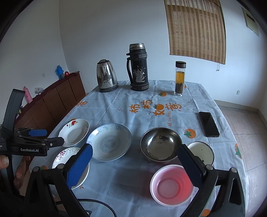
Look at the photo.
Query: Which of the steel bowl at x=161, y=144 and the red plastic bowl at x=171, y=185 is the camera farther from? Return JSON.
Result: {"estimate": "steel bowl"}
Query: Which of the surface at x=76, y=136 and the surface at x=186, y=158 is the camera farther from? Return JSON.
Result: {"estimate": "surface at x=76, y=136"}
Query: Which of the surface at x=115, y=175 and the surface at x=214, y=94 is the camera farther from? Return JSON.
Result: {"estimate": "surface at x=214, y=94"}
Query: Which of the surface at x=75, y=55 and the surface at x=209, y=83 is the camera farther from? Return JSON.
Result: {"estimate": "surface at x=75, y=55"}
